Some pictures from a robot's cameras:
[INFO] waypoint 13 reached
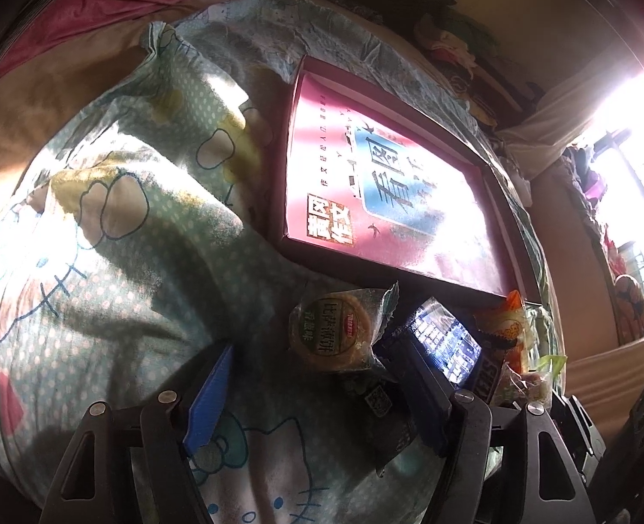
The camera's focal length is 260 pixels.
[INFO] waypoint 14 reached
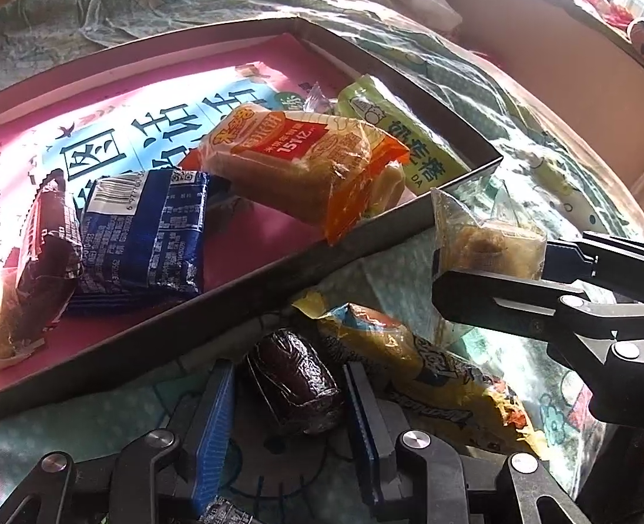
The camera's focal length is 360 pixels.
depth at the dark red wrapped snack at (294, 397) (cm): 10.3
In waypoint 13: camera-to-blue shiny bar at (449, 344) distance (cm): 12.6
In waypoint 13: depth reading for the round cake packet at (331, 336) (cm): 10.1
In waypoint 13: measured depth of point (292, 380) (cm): 10.8
